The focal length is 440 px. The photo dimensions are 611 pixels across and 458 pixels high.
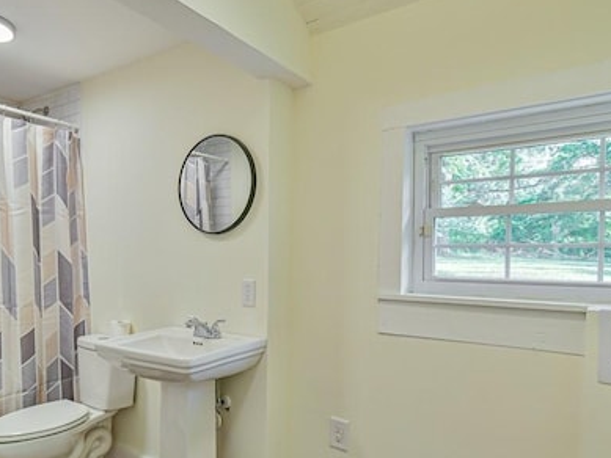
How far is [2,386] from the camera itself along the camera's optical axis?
2037 millimetres

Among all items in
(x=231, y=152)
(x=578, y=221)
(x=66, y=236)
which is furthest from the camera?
(x=66, y=236)

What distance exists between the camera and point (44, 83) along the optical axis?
262cm

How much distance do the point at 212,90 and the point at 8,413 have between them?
6.35 feet

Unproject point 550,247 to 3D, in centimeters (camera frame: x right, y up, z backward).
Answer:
(87, -7, -174)

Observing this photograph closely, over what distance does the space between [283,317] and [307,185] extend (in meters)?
0.61

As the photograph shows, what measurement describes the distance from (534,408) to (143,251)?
187cm

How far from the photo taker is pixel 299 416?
200cm

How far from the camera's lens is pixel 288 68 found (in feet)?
6.18

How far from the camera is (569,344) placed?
1573 mm

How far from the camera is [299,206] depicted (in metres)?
2.06

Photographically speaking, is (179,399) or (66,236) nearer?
(179,399)

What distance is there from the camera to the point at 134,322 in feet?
7.65

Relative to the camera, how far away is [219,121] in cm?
209

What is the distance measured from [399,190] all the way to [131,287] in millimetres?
1507

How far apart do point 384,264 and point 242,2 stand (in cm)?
112

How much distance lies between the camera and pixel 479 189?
1.88 meters

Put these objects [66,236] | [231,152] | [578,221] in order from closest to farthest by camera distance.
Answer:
[578,221], [231,152], [66,236]

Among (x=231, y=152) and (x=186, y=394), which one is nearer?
(x=186, y=394)

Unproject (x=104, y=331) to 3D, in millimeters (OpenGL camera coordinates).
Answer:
(-1206, -615, -2474)

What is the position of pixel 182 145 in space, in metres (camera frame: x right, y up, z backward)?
(-0.62, 0.42, -2.20)

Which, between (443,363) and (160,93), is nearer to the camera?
(443,363)

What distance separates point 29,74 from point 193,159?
4.14 feet
